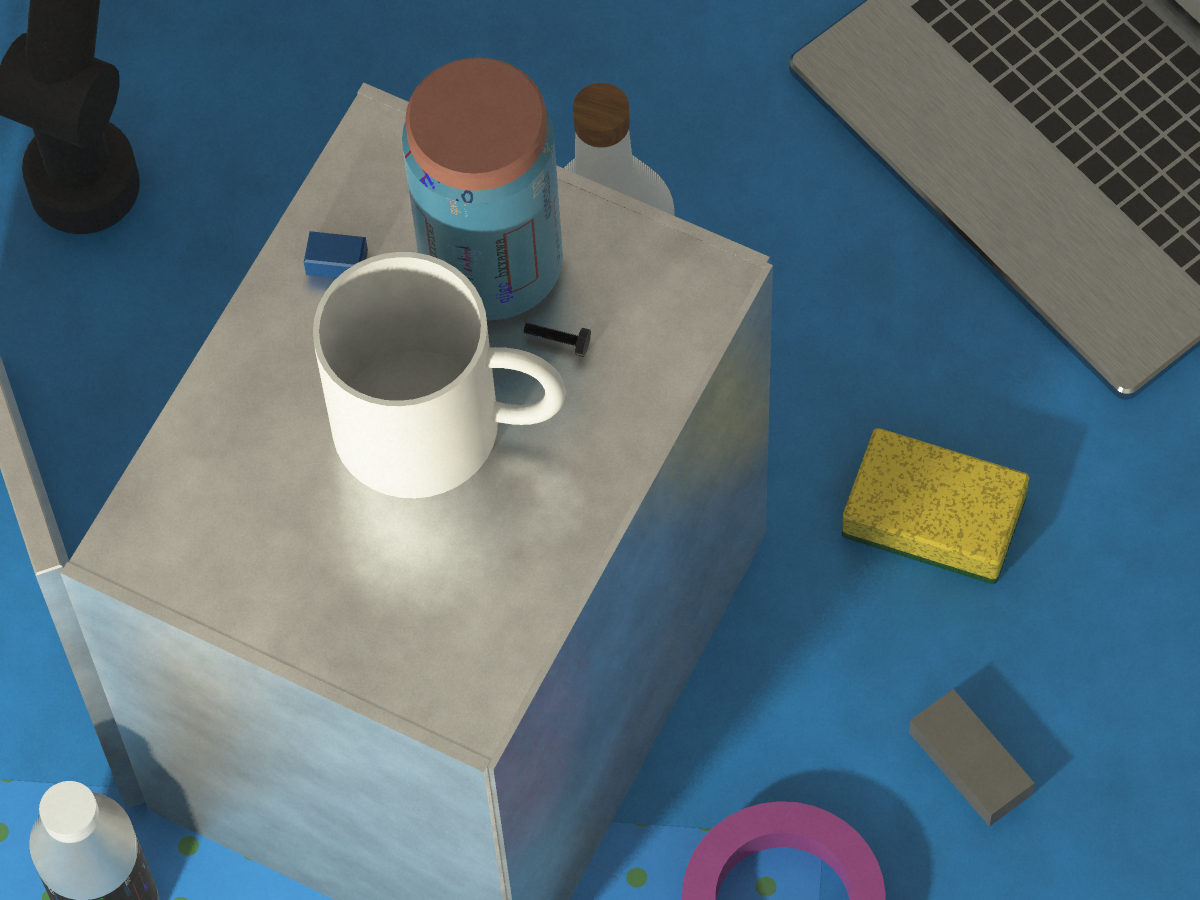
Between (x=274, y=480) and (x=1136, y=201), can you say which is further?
(x=1136, y=201)

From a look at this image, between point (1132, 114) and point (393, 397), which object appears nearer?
point (393, 397)

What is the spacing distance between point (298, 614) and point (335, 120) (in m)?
0.582

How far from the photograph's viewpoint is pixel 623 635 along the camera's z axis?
6.642ft

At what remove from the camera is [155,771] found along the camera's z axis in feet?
7.037

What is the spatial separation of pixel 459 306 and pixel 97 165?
51.5cm

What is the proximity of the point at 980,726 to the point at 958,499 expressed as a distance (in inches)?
5.43

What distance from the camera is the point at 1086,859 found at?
2.192 metres

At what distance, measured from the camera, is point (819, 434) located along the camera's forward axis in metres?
2.313

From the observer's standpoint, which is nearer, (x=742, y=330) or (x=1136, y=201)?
(x=742, y=330)

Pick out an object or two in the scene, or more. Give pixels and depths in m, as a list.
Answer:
- bolt (562, 337): 1.962 m
- jar (485, 181): 1.851 m

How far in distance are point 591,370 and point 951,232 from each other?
46.7 cm

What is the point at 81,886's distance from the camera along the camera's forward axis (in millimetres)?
2078

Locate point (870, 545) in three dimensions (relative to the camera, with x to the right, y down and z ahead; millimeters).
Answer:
(158, 56, 2278)

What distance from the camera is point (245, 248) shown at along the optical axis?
237.9 cm

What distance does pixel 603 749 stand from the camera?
6.890ft

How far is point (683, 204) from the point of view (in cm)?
238.4

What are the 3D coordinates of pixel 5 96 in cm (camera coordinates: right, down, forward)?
(-34.8, -20.7, 227.8)
